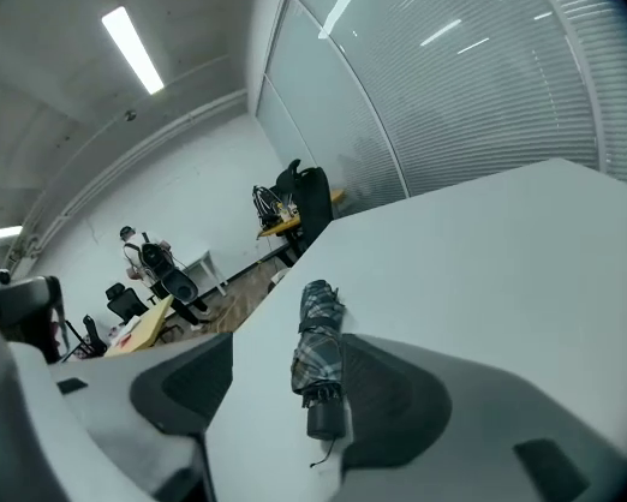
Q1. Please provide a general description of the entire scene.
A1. A gripper with dark fingers is positioned over a white table on which a folded plaid umbrella lies. The setting is an indoor room with white walls, bright ceiling lights and large glass panels with blinds. In the background, a person stands near some desks and black office chairs.

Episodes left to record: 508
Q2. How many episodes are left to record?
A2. 508 episodes

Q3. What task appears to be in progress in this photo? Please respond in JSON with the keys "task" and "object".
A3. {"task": "positioning the gripper to grasp an object on a white table", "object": "folded plaid umbrella"}

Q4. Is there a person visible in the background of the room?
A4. Yes, there is.

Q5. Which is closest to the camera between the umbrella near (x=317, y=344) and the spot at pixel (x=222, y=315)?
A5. the umbrella near (x=317, y=344)

